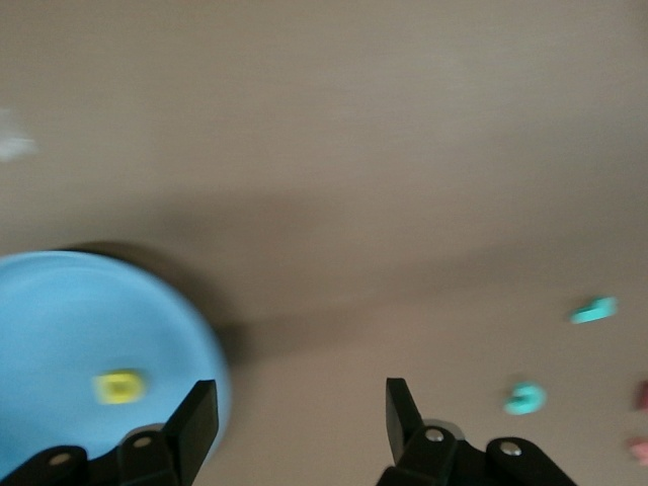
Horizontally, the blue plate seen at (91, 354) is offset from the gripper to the left.
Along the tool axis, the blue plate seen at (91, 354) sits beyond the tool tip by 11.6 centimeters.
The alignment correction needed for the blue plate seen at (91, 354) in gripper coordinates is 16.1 centimeters to the left and 2.6 centimeters down.
